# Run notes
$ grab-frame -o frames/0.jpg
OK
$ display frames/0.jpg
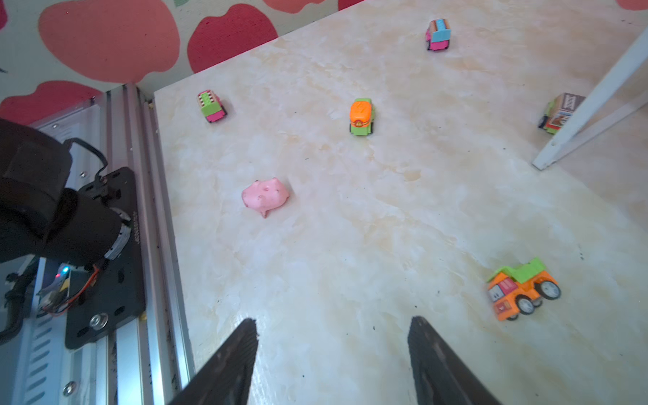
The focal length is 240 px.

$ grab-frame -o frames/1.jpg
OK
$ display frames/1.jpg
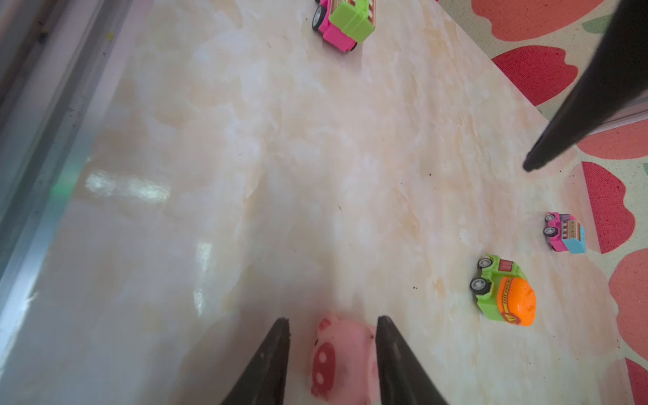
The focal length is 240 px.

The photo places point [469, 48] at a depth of 277 millimeters.
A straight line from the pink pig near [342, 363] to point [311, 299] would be 33 millimeters long.
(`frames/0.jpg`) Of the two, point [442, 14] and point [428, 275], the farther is point [442, 14].
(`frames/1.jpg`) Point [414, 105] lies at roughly 199 millimeters from the camera.
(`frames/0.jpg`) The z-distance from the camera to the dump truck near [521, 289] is 182 millimeters.
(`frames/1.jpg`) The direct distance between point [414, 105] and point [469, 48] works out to 159 millimeters.
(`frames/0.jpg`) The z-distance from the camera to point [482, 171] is 261 millimeters.
